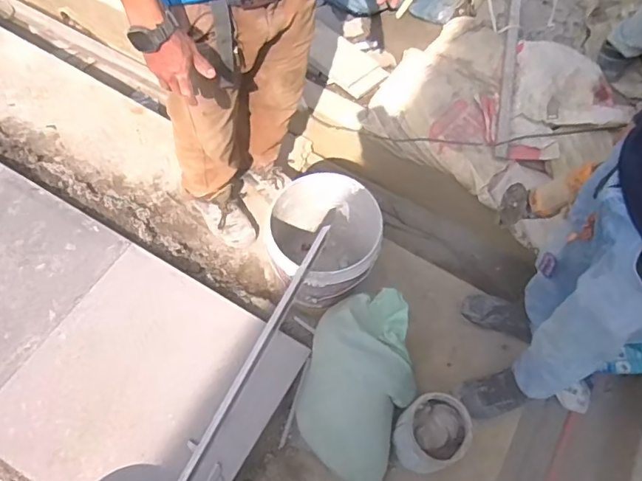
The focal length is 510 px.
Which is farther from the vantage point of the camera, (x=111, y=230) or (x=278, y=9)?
(x=111, y=230)

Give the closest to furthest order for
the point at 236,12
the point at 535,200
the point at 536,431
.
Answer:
1. the point at 236,12
2. the point at 535,200
3. the point at 536,431

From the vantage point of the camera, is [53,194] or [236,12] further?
[53,194]

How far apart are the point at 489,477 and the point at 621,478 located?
48.9 cm

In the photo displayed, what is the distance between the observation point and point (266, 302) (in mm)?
1469

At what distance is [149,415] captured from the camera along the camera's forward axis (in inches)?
50.30

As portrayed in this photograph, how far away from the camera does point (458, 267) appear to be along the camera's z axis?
1854 mm

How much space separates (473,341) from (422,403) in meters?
0.335

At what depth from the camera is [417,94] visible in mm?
1760

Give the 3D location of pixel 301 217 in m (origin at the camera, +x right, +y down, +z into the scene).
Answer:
(-0.060, -0.070, 1.548)

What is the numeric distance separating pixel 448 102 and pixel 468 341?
0.857 meters

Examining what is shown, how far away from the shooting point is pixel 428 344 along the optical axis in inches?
60.32

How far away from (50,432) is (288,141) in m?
1.230

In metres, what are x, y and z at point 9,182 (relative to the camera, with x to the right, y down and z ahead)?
(-0.920, -0.172, 1.523)

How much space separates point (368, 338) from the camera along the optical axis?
1.309 metres

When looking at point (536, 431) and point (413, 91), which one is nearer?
point (536, 431)

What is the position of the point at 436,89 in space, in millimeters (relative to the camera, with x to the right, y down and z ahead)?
(407, -533, 1815)

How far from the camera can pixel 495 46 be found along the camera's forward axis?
192.1 centimetres

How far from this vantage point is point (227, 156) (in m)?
1.290

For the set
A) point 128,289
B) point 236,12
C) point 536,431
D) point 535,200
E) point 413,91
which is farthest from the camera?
point 413,91

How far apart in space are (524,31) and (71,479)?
2.048 meters

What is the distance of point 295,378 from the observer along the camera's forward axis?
137.2 centimetres

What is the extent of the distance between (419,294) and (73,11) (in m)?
1.876
